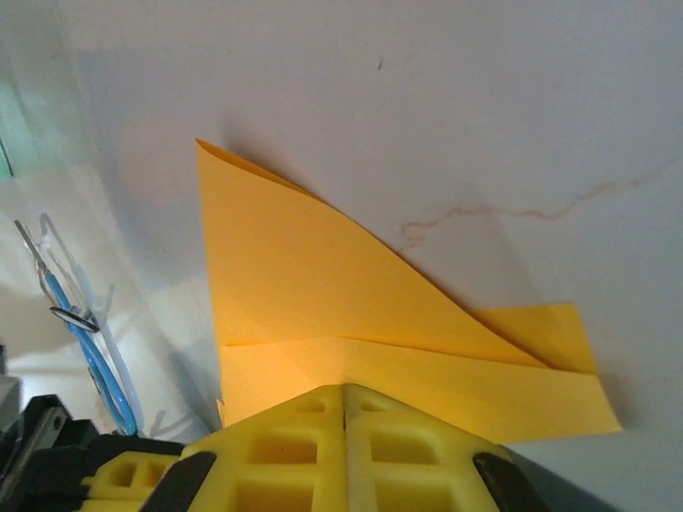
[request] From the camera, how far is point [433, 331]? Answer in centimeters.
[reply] 6.8
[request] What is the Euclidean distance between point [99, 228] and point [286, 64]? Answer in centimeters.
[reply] 21.7
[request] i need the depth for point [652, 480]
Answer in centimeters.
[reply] 5.0
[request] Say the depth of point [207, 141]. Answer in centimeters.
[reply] 10.2
